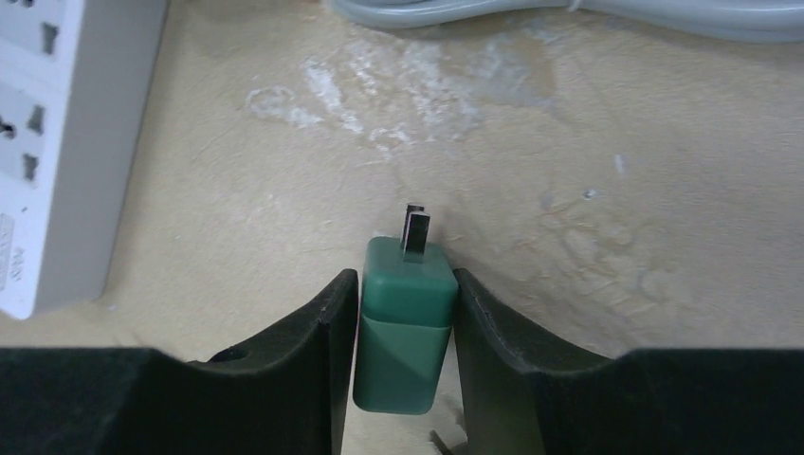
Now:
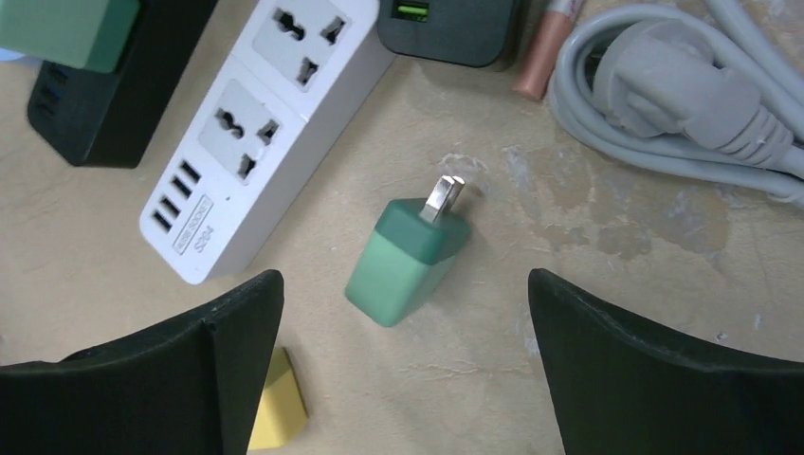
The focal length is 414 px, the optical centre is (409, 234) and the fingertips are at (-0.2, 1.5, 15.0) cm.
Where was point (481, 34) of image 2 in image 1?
out of view
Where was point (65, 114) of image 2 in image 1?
out of view
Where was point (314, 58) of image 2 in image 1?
[50, 19]
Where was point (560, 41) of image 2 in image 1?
out of view
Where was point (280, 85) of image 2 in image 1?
[29, 64]
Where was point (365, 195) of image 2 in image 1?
[188, 168]
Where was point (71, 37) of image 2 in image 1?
out of view
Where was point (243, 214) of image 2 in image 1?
[44, 222]
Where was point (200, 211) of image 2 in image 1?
[4, 234]
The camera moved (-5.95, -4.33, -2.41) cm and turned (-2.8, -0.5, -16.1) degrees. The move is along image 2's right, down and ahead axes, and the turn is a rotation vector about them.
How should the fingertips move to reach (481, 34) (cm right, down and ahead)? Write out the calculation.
Same point in image 1: out of view, so can't triangulate
Depth: about 13.8 cm
Right of the camera = (x - centre x) * depth / focal length = (481 - 409) * 13.8 / 414 = 2.4 cm
Down from the camera = (y - centre y) * depth / focal length = (34 - 234) * 13.8 / 414 = -6.7 cm
Offset = (right, down, depth) - fingertips = (2.4, -6.7, 13.8) - (-0.2, 1.5, 15.0) = (2.6, -8.2, -1.2) cm
Between the fingers? no
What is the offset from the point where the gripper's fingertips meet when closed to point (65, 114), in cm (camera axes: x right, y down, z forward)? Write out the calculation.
Same point in image 1: out of view, so can't triangulate
Depth: about 20.9 cm
Right of the camera: about -17.7 cm
Down from the camera: about -6.2 cm
Offset = (right, down, depth) - fingertips = (-17.7, -6.2, 20.9) - (-0.2, 1.5, 15.0) = (-17.5, -7.7, 5.9) cm
Between the fingers? no
